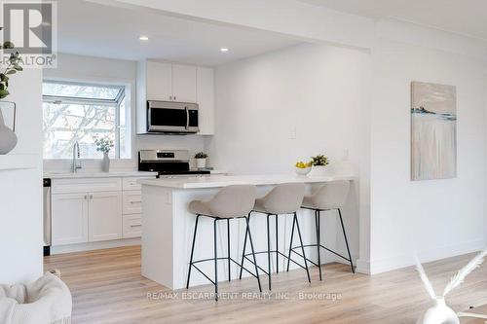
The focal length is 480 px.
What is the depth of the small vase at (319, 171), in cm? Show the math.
Endpoints: (309, 173), (327, 173)
Real span ≈ 20.2 cm
Apparent span = 327 - 309 = 18 px
Depth = focal length × real span / apparent span = 480 × 20.2 / 18 = 538.7 cm
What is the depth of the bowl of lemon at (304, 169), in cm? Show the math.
Endpoints: (294, 166), (311, 166)
Real span ≈ 17.3 cm
Apparent span = 311 - 294 = 17 px
Depth = focal length × real span / apparent span = 480 × 17.3 / 17 = 488.5 cm
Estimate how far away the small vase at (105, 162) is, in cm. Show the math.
Endpoints: (106, 152), (105, 172)
Real span ≈ 25.7 cm
Apparent span = √((106 - 105)² + (172 - 152)²) = 20 px
Depth = focal length × real span / apparent span = 480 × 25.7 / 20 = 616.8 cm
